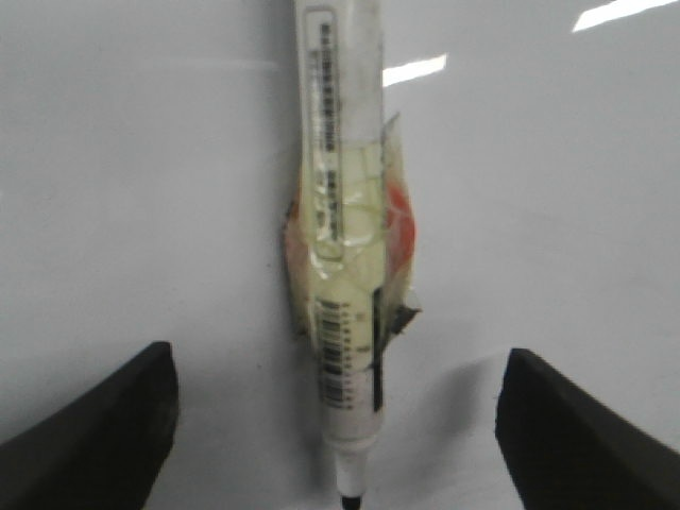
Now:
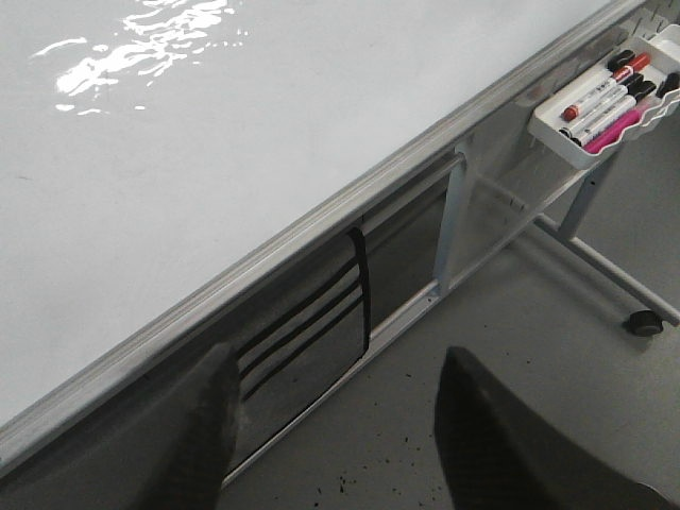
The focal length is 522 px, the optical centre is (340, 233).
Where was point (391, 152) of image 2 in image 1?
out of view
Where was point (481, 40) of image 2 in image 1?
out of view
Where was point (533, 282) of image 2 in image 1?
out of view
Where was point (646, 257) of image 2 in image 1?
out of view
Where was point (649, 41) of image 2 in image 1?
out of view
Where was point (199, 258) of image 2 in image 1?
out of view
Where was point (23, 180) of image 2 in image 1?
out of view
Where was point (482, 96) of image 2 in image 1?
out of view
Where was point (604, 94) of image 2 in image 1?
out of view
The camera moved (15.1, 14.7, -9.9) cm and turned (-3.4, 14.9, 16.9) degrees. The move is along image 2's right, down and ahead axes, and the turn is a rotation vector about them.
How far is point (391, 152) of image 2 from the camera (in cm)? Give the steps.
Same point in image 1: out of view, so can't triangulate
Estimated depth ~ 37.1 cm
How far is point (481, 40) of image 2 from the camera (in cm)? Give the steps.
Same point in image 1: out of view, so can't triangulate
Estimated depth ~ 38.9 cm
